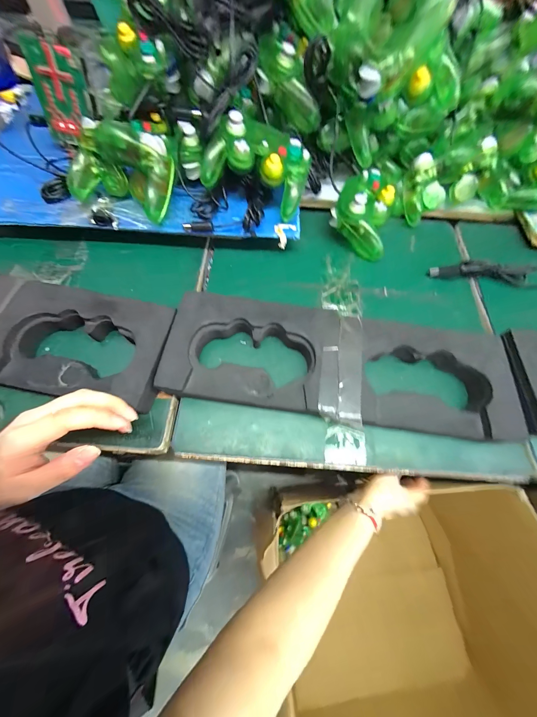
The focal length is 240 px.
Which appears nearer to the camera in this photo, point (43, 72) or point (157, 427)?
point (157, 427)

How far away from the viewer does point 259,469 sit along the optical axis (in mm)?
932

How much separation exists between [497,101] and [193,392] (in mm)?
576

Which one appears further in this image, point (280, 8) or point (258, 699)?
point (280, 8)

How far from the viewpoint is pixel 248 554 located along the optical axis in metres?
0.811

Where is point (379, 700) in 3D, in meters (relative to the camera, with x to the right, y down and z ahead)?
(0.320, 0.984, 0.693)

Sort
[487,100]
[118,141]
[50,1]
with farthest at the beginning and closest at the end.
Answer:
[50,1] > [487,100] > [118,141]

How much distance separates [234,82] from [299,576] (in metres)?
0.609

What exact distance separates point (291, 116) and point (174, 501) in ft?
1.989

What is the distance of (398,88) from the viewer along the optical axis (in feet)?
0.941

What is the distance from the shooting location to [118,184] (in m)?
0.345

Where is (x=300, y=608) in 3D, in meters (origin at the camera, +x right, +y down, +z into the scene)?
(0.036, 0.280, 0.270)

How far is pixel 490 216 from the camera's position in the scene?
0.406 metres

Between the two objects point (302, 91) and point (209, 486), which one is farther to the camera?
point (209, 486)

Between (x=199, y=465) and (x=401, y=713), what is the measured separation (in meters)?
0.949

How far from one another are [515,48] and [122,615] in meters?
0.902

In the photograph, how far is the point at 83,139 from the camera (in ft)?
1.037

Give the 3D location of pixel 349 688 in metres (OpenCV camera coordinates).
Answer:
(0.244, 0.998, 0.728)

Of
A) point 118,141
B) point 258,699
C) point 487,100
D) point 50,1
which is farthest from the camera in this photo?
point 50,1

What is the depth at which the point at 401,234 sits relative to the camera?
0.382 meters

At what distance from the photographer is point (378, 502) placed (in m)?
0.350

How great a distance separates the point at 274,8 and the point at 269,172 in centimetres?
20.7

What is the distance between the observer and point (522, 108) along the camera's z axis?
321 mm
